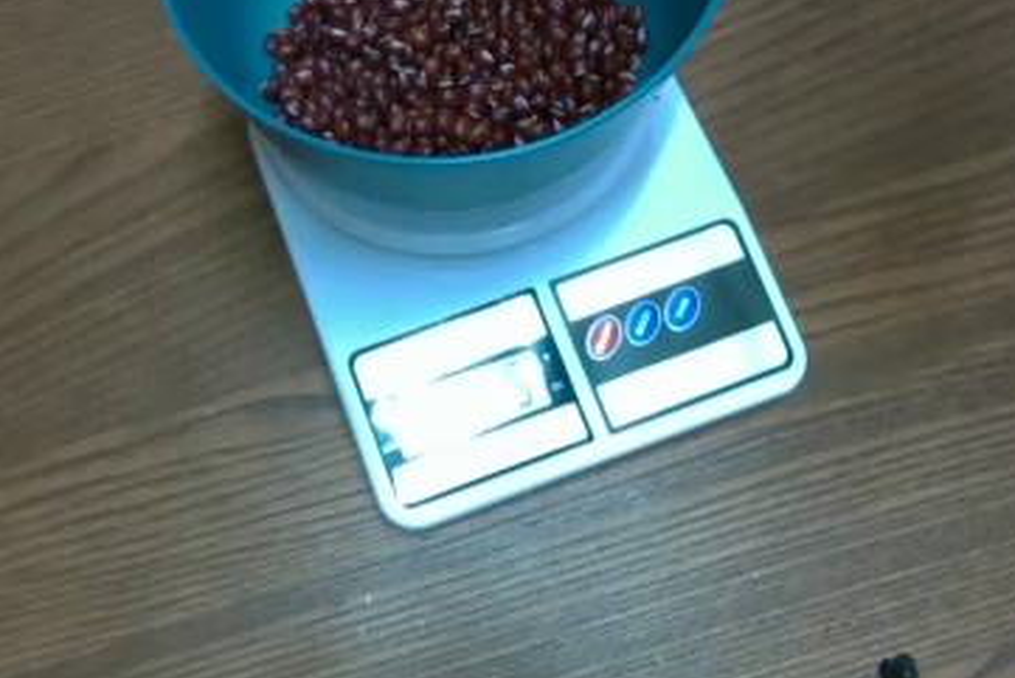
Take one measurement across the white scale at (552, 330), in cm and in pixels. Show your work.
Real size ~ 15.3 cm
Edge pixels: (318, 336), (735, 191)
Apparent size = sqrt((735 - 318)**2 + (336 - 191)**2) = 441 px
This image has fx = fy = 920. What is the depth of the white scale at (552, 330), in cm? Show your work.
Distance from the camera = focal length * real size / apparent size = 920 * 15.3 / 441 = 31.9 cm
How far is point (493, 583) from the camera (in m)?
0.307
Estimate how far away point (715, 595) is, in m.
0.302
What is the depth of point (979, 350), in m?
0.319
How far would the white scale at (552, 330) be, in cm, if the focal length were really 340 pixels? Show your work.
Distance from the camera = focal length * real size / apparent size = 340 * 15.3 / 441 = 11.8 cm
